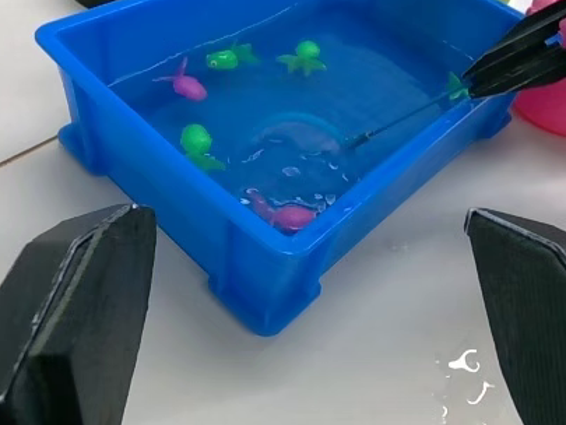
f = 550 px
### Which object has the greater depth, pixel (432, 373) or pixel (196, 44)? Reply in plain English.
Pixel (196, 44) is further away.

### How far is pixel (278, 111) to pixel (175, 113)? Reply in plain English.
6.3 cm

### How far does the camera sit from pixel (102, 112)? Reply in plain English.
I'd estimate 24.6 cm.

